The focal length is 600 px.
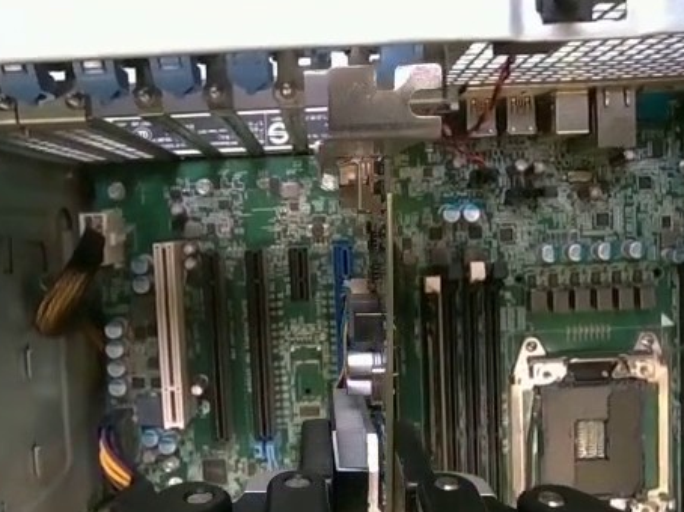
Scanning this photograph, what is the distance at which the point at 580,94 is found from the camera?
0.827ft

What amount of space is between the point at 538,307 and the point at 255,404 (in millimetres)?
140

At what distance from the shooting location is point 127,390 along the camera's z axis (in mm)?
277

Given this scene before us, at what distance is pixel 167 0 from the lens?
12.4cm

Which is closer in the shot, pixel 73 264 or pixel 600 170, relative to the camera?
pixel 73 264

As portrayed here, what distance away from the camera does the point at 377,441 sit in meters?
0.132

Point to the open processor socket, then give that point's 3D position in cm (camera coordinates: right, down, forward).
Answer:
(586,432), at (11.7, 8.5, 28.9)

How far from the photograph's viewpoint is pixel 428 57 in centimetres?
16.4

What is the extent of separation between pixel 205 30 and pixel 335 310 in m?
0.173

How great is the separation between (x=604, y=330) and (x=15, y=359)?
256 mm

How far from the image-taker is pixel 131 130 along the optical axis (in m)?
0.193

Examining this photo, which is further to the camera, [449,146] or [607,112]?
[449,146]

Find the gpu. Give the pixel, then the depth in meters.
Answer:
(378, 341), 0.146 meters

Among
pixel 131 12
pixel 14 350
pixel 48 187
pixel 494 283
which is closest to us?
pixel 131 12

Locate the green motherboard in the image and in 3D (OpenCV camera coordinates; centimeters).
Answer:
[283,205], at (-2.8, -2.4, 27.9)

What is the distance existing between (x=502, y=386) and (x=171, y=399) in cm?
15.6

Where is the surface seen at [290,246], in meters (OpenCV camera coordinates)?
(-0.025, -0.005, 0.280)

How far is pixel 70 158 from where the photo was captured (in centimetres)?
24.5

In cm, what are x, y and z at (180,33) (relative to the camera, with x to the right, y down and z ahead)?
(-3.5, -4.8, 12.5)

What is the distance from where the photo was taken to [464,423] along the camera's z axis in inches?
11.21
